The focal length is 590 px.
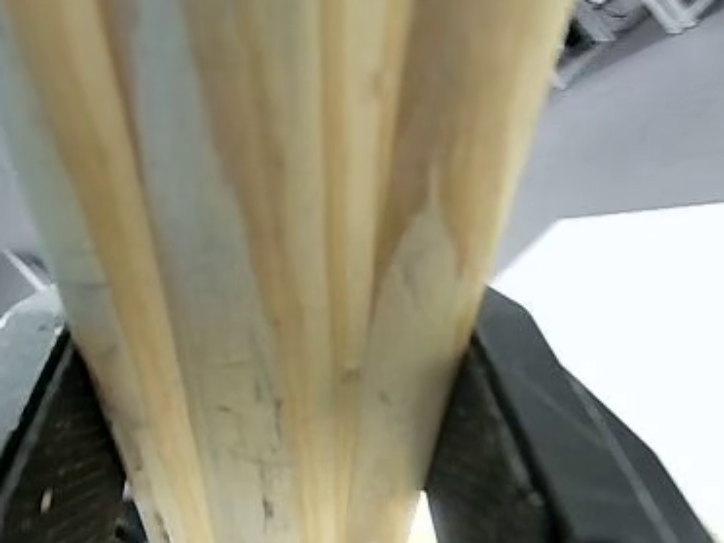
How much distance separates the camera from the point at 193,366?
66 mm

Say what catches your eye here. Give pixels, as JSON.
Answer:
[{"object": "leg", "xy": [287, 127]}]

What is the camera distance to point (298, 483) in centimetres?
8.2

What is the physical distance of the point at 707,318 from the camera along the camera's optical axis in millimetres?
471

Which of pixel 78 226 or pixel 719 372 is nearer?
pixel 78 226

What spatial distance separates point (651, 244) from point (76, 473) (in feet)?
2.023

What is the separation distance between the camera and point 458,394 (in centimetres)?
7.4

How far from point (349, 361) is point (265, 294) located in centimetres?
1.3

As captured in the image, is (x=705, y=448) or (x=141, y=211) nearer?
(x=141, y=211)

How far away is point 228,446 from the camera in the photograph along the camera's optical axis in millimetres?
76

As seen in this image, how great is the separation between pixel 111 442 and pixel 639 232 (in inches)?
25.09

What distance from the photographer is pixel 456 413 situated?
7.5cm

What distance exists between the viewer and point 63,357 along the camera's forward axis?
0.063 metres

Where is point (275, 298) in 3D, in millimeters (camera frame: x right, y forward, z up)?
(-9, 61, -3)

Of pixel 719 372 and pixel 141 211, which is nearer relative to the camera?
pixel 141 211

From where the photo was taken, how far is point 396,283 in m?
0.062

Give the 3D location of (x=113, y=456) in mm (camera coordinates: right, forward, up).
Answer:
(-33, 77, -25)
